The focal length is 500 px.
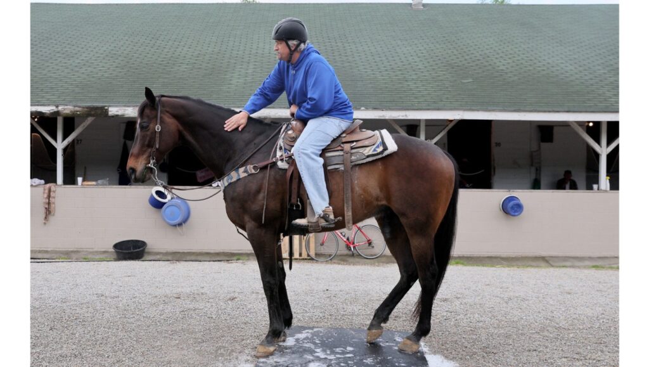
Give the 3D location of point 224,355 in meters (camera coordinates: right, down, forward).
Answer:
(-0.85, 1.47, 4.27)

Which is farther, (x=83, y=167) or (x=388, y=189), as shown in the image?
(x=83, y=167)

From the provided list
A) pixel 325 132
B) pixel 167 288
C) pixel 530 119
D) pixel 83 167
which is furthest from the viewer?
pixel 83 167

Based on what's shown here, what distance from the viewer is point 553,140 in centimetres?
1295

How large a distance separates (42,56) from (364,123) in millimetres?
8569

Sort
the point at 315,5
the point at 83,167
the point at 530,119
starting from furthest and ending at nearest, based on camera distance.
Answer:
1. the point at 315,5
2. the point at 83,167
3. the point at 530,119

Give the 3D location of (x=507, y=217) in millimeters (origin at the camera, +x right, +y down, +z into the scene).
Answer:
(3972, 730, 10844)

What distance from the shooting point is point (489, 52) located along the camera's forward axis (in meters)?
13.7

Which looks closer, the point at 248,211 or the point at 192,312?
the point at 248,211

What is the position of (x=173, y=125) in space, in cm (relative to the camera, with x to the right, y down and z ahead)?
(-130, -50, 429)

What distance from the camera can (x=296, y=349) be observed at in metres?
4.26

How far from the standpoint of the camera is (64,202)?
35.2ft

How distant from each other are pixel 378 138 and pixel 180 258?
7.34m

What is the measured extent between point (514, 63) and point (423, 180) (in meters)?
10.2

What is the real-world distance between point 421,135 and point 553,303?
518cm

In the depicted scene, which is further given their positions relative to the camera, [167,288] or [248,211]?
[167,288]

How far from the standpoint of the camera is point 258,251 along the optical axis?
13.7ft

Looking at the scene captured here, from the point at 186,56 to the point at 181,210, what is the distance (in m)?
4.72

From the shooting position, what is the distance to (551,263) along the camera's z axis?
34.4 feet

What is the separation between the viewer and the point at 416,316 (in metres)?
4.60

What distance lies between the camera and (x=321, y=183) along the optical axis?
13.1 feet

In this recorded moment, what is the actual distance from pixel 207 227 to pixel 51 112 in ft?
12.9

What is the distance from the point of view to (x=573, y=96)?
1114 centimetres
